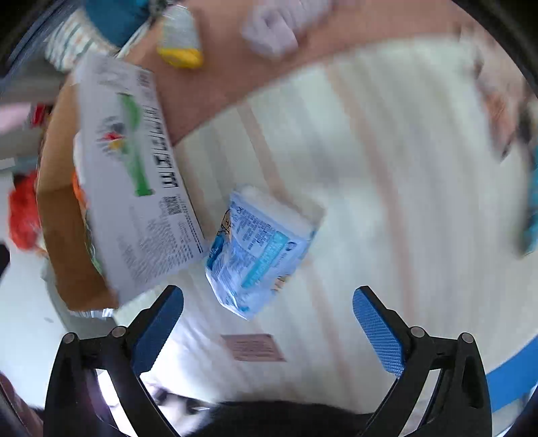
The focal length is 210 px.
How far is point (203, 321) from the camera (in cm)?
26.3
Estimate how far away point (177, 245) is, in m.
0.166
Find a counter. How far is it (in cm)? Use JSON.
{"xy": [387, 168], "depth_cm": 14.1}
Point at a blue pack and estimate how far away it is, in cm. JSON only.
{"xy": [257, 250], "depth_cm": 15.1}
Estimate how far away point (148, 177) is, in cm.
15.0
